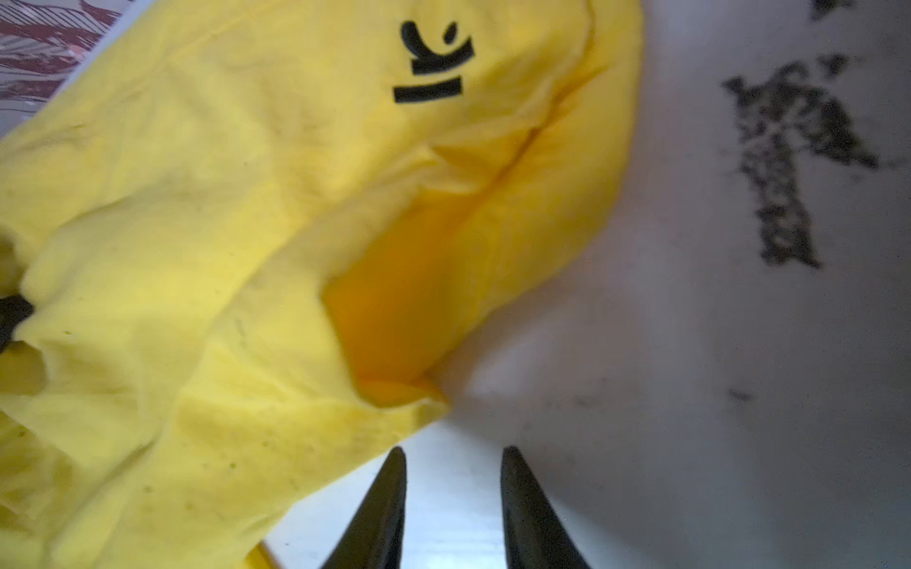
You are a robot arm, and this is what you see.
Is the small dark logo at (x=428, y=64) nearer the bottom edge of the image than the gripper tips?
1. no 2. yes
1
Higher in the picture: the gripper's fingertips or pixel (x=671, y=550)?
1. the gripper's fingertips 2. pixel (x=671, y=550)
1
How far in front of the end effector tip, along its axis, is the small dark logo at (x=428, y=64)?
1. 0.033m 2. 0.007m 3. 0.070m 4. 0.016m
3
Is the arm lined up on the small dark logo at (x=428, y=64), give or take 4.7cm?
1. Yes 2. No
2
